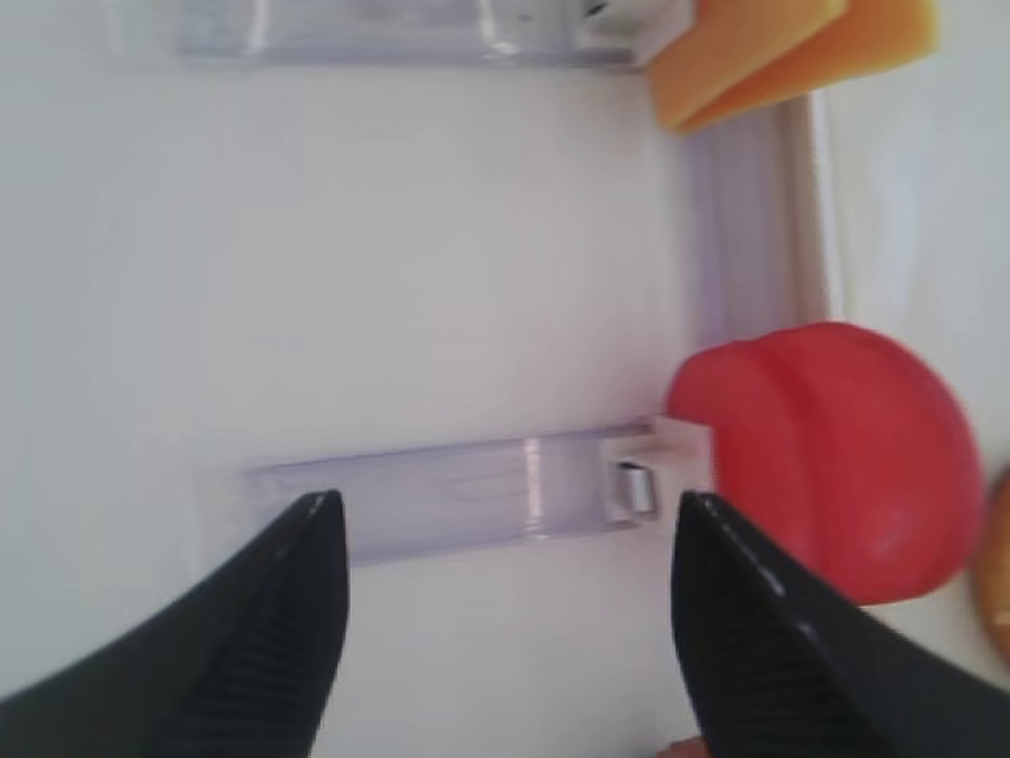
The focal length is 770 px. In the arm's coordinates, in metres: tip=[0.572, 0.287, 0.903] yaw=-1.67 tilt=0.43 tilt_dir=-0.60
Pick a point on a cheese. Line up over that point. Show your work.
Cheese: pixel (791, 40)
Going straight down, the gripper lands at: (423, 434)
Gap right in the image ≈ 0.076 m
Gap up in the image ≈ 0.097 m
Image right, in the arm's axes = (cos(yaw), sin(yaw)) = (cos(-1.67), sin(-1.67)) = (-0.099, -0.995)
Image up, in the arm's axes = (-sin(yaw), cos(yaw)) = (0.995, -0.099)
Move = gap right × image right + gap up × image up = 0.076 × (-0.099, -0.995) + 0.097 × (0.995, -0.099) = (0.089, -0.085) m
New position = tip + move = (0.572, 0.287) + (0.089, -0.085) = (0.661, 0.202) m
Distance to move = √(0.089² + (-0.085)²) = 0.123 m
Already lined up (within 0.02 m)? 0.123 ≥ 0.02, so no
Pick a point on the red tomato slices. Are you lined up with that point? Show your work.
Red tomato slices: pixel (835, 458)
Going straight down, the gripper lands at: (423, 434)
Gap right in the image ≈ 0.100 m
Gap up in the image ≈ -0.002 m
Image right, in the arm's axes = (cos(yaw), sin(yaw)) = (cos(-1.67), sin(-1.67)) = (-0.099, -0.995)
Image up, in the arm's axes = (-sin(yaw), cos(yaw)) = (0.995, -0.099)
Move = gap right × image right + gap up × image up = 0.100 × (-0.099, -0.995) + (-0.002) × (0.995, -0.099) = (-0.012, -0.099) m
New position = tip + move = (0.572, 0.287) + (-0.012, -0.099) = (0.560, 0.188) m
Distance to move = √((-0.012)² + (-0.099)²) = 0.100 m
Lined up (within 0.02 m)? 0.100 ≥ 0.02, so no
